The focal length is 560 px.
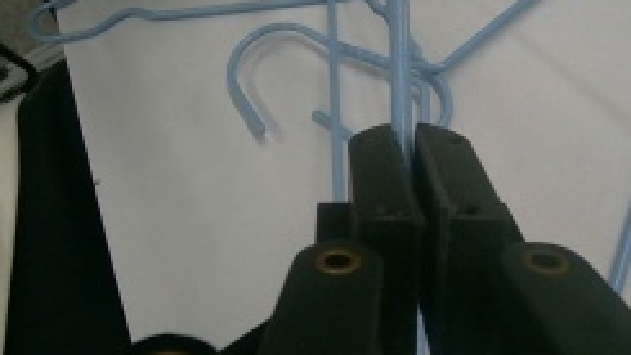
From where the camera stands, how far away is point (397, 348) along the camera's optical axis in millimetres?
79

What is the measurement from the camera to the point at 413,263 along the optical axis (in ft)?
0.260

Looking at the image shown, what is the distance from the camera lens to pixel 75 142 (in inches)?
13.79

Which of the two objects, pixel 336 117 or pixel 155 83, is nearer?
pixel 336 117

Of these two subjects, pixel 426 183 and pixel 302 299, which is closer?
pixel 302 299

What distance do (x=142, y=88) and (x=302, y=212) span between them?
0.397 feet

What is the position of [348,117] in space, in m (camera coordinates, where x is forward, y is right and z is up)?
(0.253, 0.016, 0.028)

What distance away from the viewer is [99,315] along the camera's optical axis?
0.292m

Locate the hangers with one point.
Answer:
(400, 6)

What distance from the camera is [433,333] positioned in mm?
82

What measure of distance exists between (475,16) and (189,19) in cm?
15.6

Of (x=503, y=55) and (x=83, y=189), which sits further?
(x=83, y=189)

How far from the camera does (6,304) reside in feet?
1.035

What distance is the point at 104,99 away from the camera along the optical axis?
0.303 m

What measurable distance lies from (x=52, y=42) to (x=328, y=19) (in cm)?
16.8

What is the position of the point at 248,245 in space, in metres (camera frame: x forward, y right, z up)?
(0.239, -0.028, -0.028)

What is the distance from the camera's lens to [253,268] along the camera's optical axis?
23.4 cm
